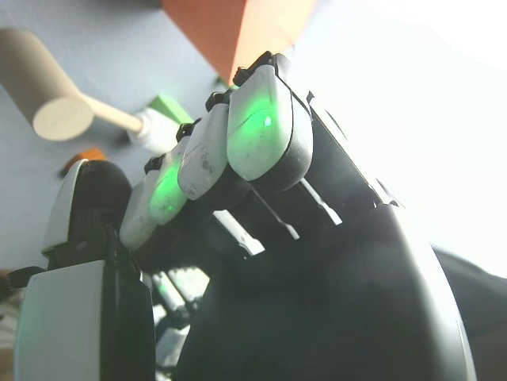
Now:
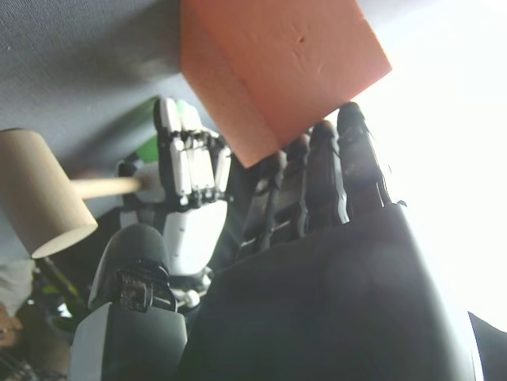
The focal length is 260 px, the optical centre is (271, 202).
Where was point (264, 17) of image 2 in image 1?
out of view
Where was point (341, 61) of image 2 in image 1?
out of view
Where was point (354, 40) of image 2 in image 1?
out of view
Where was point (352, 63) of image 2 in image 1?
out of view
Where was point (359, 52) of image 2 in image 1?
out of view
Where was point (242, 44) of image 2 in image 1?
out of view
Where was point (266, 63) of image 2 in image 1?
out of view
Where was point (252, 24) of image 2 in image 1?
out of view
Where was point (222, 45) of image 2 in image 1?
out of view
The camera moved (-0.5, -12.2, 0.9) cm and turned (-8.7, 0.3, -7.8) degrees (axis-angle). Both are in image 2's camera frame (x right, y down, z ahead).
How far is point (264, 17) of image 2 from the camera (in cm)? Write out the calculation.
Same point in image 1: out of view, so can't triangulate
Depth ≈ 15.3 cm
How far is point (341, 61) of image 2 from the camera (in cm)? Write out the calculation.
Same point in image 1: out of view, so can't triangulate
Depth ≈ 16.9 cm
